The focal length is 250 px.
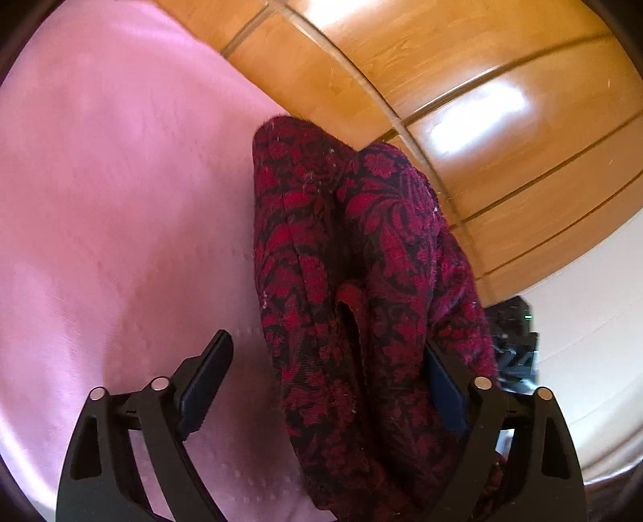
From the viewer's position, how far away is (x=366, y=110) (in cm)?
43.3

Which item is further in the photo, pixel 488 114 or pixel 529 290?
pixel 529 290

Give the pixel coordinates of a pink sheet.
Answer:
(120, 200)

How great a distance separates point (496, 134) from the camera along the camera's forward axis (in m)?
0.48

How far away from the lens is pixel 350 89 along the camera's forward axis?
395 mm

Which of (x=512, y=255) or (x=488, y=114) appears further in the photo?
(x=512, y=255)

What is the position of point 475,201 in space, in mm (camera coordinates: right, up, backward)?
(495, 199, -656)

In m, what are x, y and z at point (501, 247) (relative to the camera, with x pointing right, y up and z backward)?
(0.708, 0.066, -0.772)

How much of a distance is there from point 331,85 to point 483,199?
577mm

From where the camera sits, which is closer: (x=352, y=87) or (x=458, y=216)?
(x=352, y=87)

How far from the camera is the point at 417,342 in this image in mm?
97

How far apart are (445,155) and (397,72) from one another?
0.29 m

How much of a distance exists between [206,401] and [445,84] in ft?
2.02

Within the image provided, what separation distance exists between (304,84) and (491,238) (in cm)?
79.3

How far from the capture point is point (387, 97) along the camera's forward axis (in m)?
0.41

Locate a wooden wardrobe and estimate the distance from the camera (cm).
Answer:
(462, 100), 42.1 cm

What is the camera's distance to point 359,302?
0.11m

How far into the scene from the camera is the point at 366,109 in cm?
43.1

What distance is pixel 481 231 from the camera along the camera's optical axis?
0.74m
